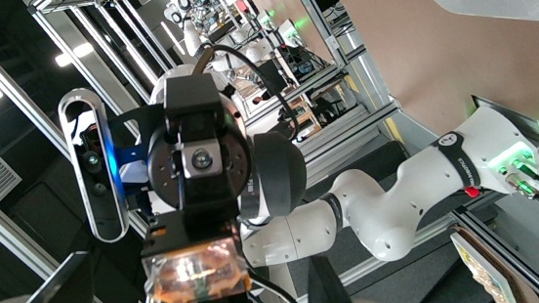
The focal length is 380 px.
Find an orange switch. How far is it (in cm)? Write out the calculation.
Position in the image: (197, 278)
Endpoints: (150, 287), (244, 261)
Size in pixels = sqrt((244 - 150)**2 + (287 - 261)**2) = 98 px
Real size ~ 5.6 cm
Depth = focal length * real size / size in pixels = 380 * 5.6 / 98 = 21.7 cm
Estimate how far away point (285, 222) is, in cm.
77.5
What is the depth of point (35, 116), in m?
1.37
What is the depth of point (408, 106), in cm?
136.3
